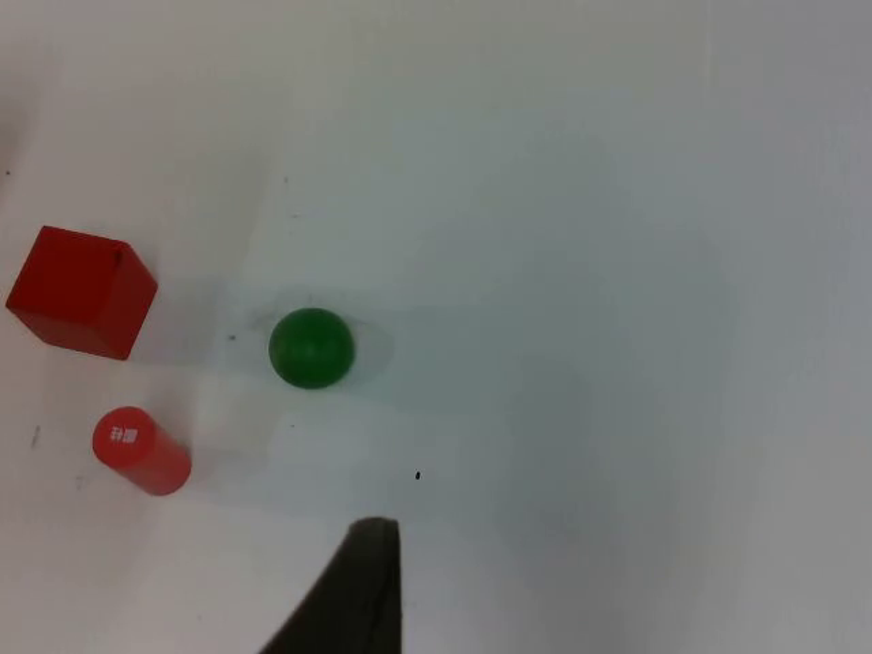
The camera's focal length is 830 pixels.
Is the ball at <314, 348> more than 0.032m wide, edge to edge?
Yep
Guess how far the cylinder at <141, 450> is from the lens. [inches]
14.9
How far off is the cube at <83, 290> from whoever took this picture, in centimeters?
42.2
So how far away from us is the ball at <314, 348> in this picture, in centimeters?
42.0
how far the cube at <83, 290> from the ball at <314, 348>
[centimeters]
11.9
